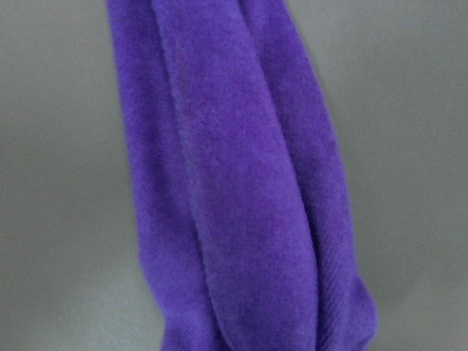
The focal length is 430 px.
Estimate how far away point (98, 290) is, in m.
0.169
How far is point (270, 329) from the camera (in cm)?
13.7
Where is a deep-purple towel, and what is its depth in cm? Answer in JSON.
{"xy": [220, 296], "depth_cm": 14.3}
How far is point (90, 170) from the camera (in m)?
0.163
